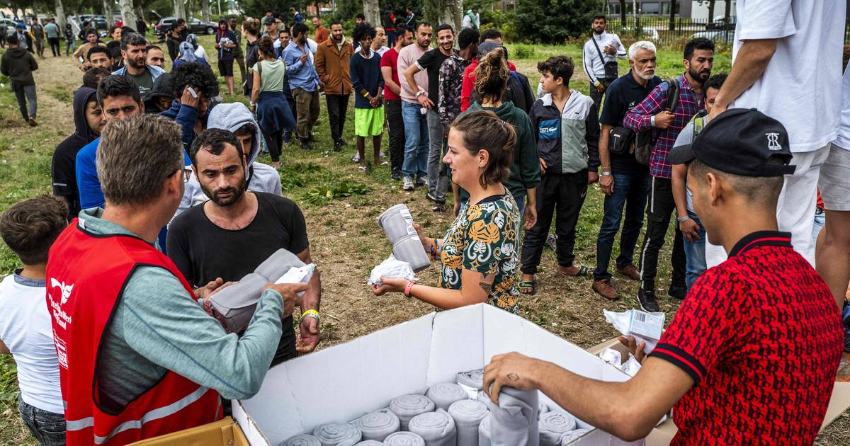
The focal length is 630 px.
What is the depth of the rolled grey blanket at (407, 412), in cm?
255.5
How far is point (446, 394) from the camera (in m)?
2.61
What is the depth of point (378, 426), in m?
2.46
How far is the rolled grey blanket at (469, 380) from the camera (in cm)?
271.1
